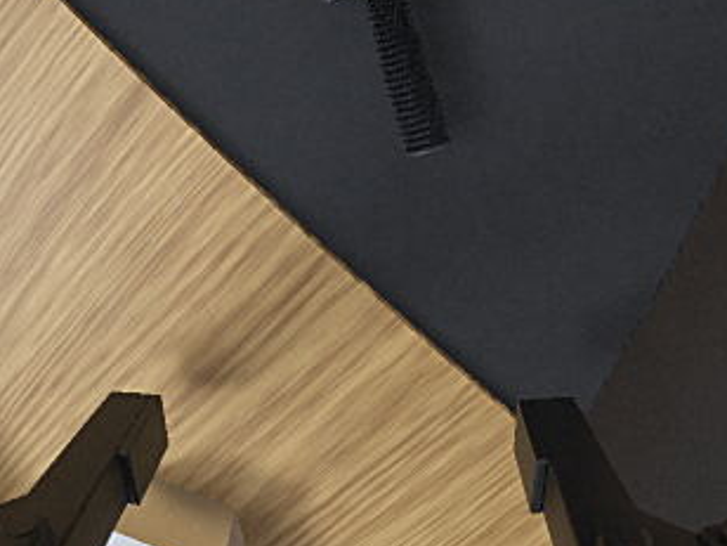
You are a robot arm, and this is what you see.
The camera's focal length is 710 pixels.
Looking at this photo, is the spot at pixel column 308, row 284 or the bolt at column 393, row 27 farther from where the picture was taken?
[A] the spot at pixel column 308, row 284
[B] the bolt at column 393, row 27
[A] the spot at pixel column 308, row 284
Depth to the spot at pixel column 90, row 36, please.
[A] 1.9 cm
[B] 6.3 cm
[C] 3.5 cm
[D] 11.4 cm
[D] 11.4 cm
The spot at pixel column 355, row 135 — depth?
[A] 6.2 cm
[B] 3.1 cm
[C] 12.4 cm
[C] 12.4 cm
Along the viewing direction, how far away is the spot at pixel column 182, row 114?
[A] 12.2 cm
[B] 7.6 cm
[A] 12.2 cm
